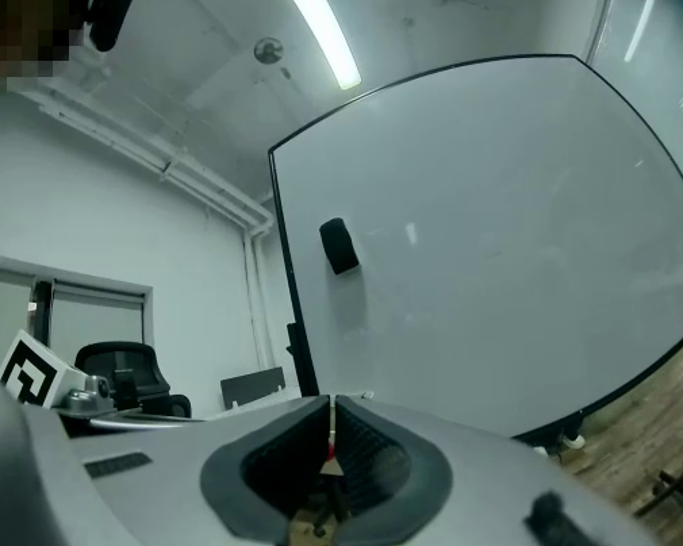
How far away does the spot at [510, 277] sit from the point where this was shot?
29.0 cm.
Find the depth of the spot at [286, 341].
222.6 cm.
Is the spot at [424, 208] or the spot at [202, 403] the nearer one?
The spot at [424, 208].
The spot at [202, 403] is how far from the spot at [299, 339]?
156.9 cm.
What distance is the spot at [222, 222] from the camera at?
225.3 cm.
What's the camera's distance to the spot at [513, 357]?
25.9 cm.
